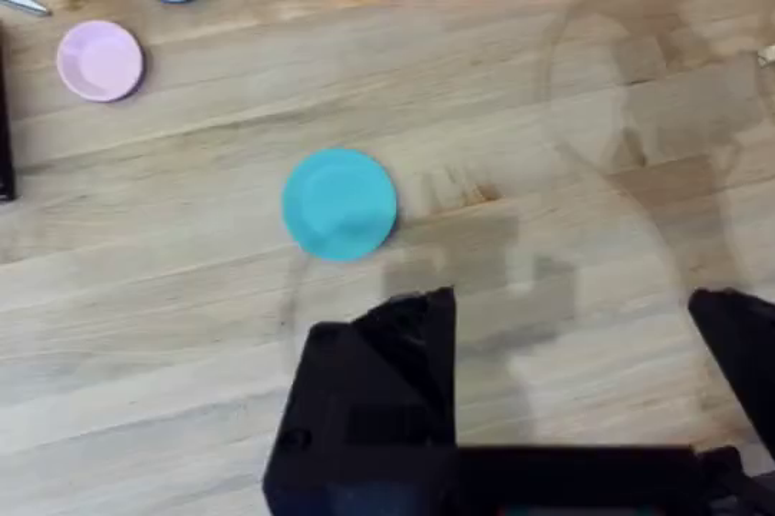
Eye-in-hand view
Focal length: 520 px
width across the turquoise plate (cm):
11.7
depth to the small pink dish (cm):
52.2
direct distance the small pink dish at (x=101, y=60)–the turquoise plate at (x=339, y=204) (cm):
27.4
